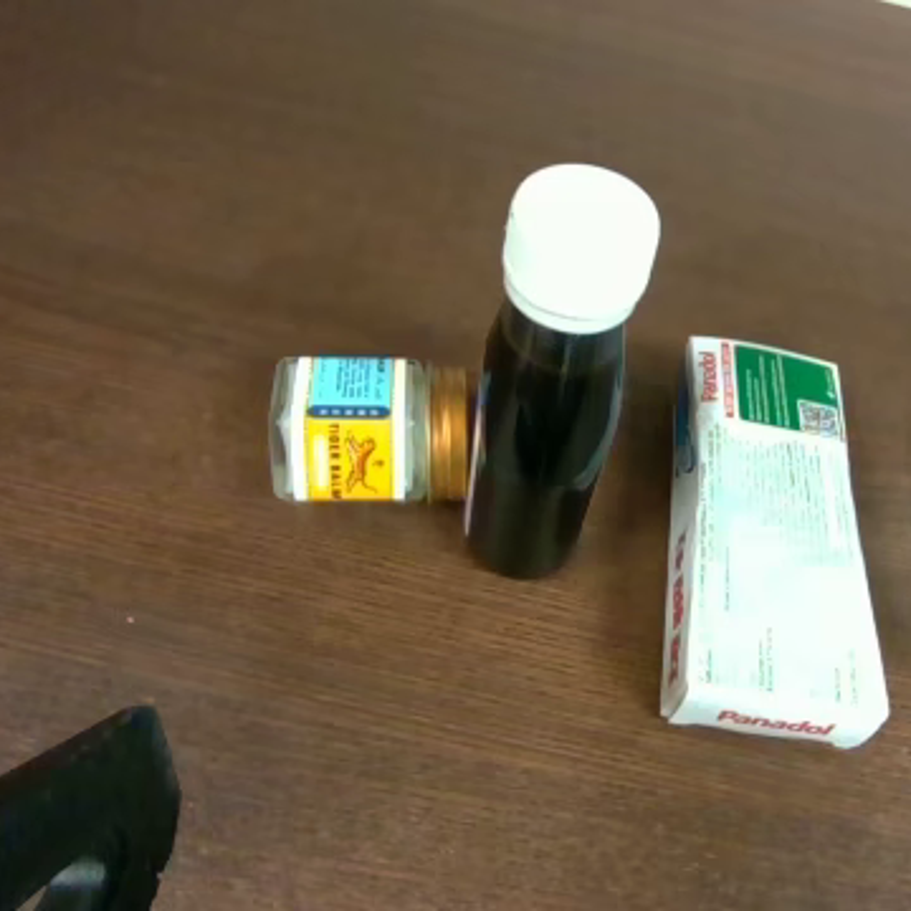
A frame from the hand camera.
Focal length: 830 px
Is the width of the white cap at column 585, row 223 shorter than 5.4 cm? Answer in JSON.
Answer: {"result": true}
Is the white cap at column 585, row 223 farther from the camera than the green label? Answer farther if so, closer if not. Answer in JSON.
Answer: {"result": "closer"}
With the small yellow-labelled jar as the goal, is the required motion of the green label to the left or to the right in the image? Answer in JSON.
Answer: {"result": "left"}
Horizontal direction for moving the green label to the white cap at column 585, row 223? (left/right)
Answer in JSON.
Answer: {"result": "left"}
